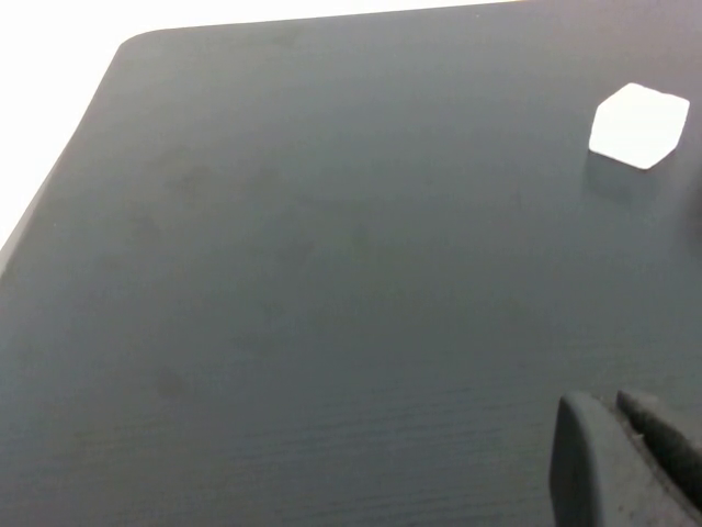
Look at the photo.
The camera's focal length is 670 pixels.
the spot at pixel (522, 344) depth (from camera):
263mm.
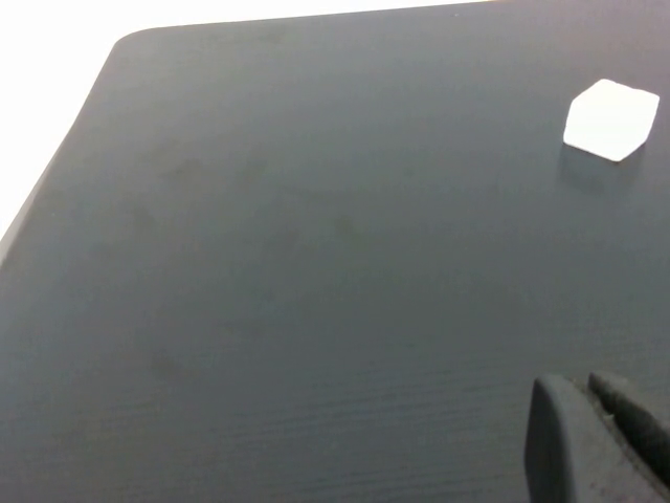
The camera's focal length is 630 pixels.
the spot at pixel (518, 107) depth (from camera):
412mm.
